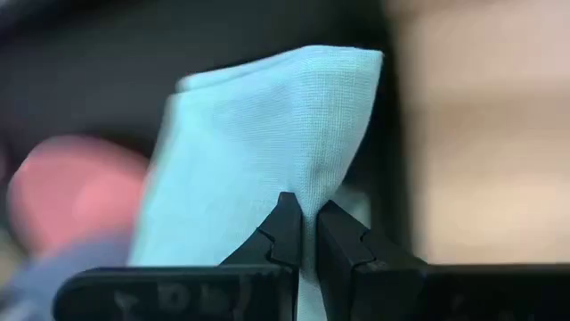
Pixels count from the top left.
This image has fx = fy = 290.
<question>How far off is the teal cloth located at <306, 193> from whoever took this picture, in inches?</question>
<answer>4.0</answer>
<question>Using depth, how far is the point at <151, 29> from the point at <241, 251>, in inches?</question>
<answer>5.6</answer>
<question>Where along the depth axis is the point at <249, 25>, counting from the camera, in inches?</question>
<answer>5.4</answer>
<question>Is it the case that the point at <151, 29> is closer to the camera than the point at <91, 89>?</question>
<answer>Yes</answer>
